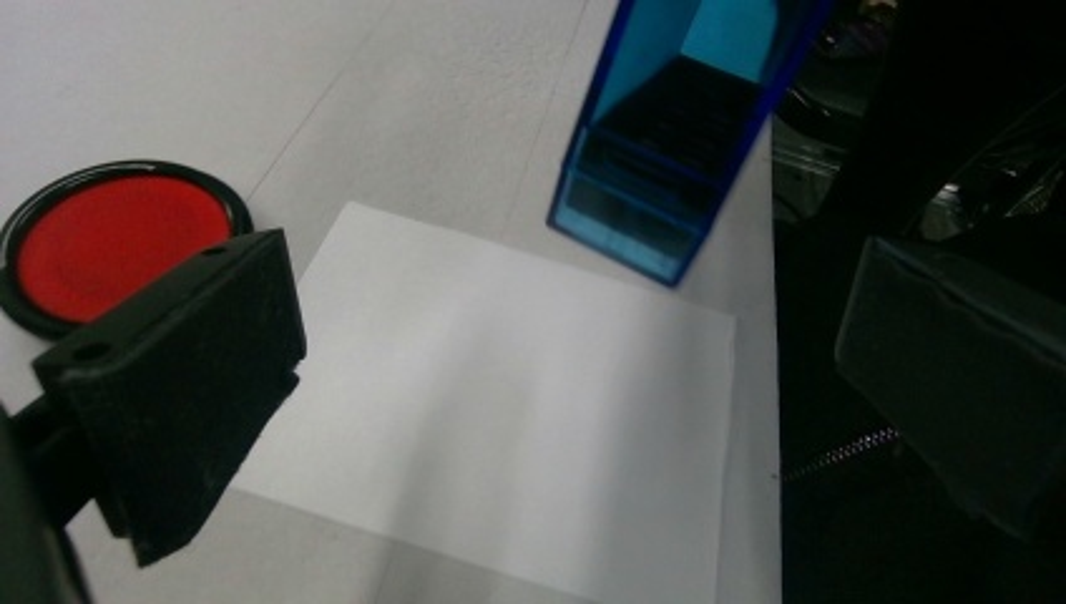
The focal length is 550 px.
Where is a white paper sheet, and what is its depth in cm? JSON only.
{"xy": [499, 429], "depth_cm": 16.4}
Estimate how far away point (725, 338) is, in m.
0.196
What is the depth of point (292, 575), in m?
0.136
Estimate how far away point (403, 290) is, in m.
0.184
